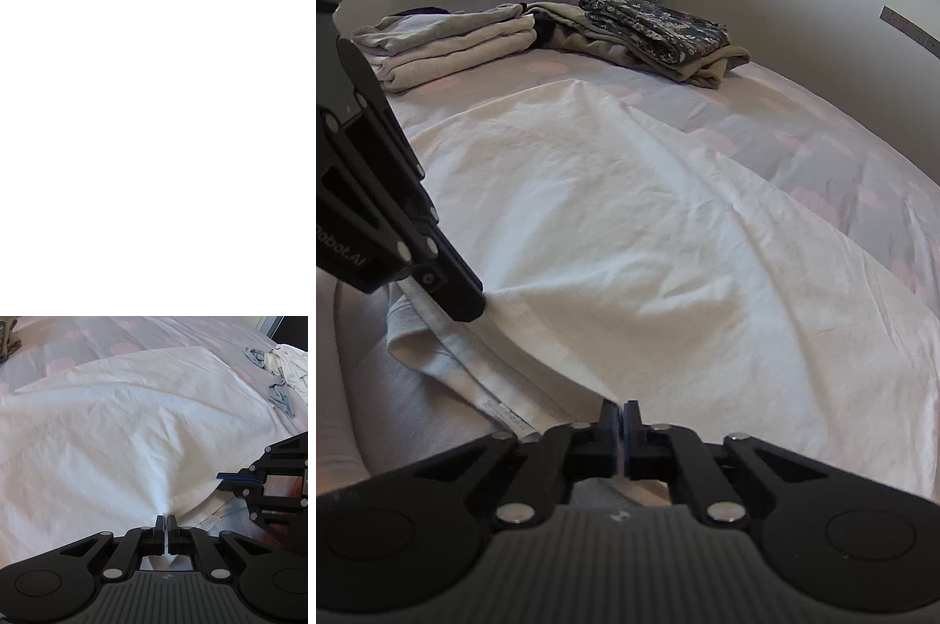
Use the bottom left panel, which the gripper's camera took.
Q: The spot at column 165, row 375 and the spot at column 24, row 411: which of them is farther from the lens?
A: the spot at column 165, row 375
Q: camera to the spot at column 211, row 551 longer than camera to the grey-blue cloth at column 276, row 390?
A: no
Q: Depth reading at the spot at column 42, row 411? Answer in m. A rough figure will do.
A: 0.24 meters
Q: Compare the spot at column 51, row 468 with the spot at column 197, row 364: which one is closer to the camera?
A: the spot at column 51, row 468
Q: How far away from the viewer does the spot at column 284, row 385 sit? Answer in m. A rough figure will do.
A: 0.39 meters
